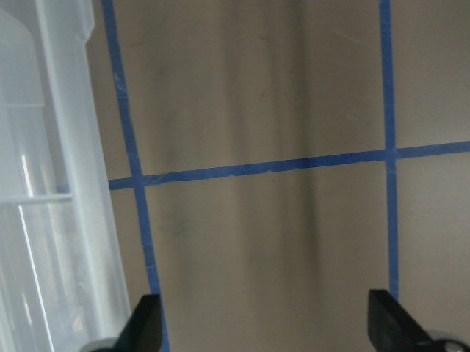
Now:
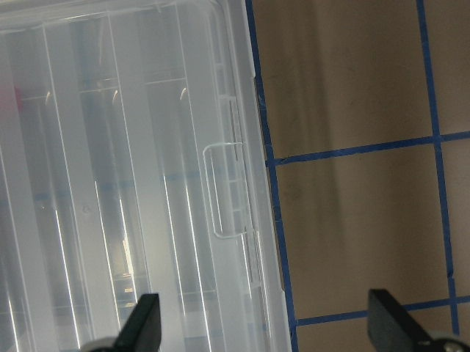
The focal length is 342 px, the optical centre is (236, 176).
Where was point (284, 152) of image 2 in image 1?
[158, 166]
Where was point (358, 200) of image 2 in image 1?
[269, 240]
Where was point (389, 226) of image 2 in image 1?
[312, 278]
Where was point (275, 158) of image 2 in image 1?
[144, 174]
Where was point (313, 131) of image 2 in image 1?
[202, 136]
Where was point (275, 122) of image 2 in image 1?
[143, 118]
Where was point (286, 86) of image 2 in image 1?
[160, 61]
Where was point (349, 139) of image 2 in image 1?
[259, 150]
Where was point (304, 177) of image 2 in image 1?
[189, 205]
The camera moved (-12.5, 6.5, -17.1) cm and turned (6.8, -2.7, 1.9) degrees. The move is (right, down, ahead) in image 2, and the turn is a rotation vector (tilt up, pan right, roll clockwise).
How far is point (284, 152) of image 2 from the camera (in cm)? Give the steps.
In image 1: (158, 166)
Lens distortion: small
Corrected for the turn = (158, 166) rotated by (-6.8, 2.7, -1.9) degrees = (175, 209)
Disparity in x = 175 − 284 = -109 px
Pixels from centre = 175 − 236 = -61 px
Depth = (focal length × move right − pixels from centre × move ahead) ÷ disparity = (342 × (-12.5) − (-61) × (-17.1)) ÷ (-109) = (-4275 − 1043.1) ÷ (-109) = -5318.1 ÷ (-109) = 48.8 cm
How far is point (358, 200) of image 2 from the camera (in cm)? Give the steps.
In image 1: (269, 240)
Lens distortion: small
Corrected for the turn = (269, 240) rotated by (-6.8, 2.7, -1.9) degrees = (289, 282)
Disparity in y = 282 − 200 = 82 px
Pixels from centre = 282 − 176 = 106 px
Depth = (focal length × move down − pixels from centre × move ahead) ÷ disparity = (342 × 6.5 − 106 × (-17.1)) ÷ 82 = (2223 − (-1812.6)) ÷ 82 = 4035.6 ÷ 82 = 49.2 cm
